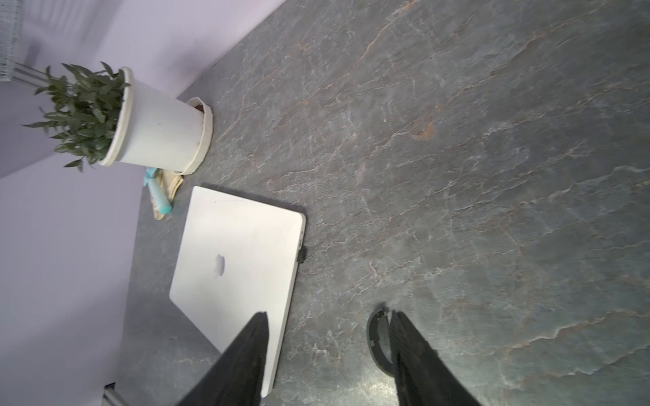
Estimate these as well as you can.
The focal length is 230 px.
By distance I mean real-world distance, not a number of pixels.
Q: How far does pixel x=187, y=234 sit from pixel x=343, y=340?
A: roughly 37.6 cm
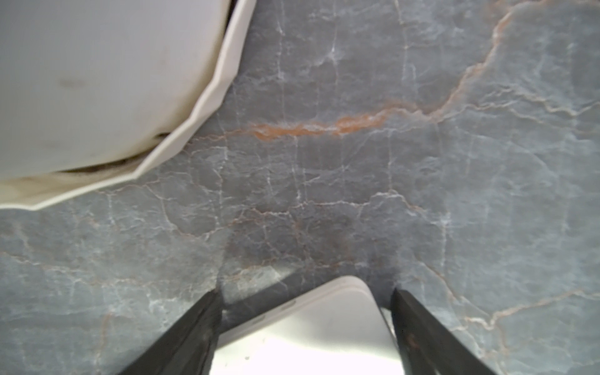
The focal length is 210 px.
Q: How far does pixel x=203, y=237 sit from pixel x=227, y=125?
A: roughly 4.7 cm
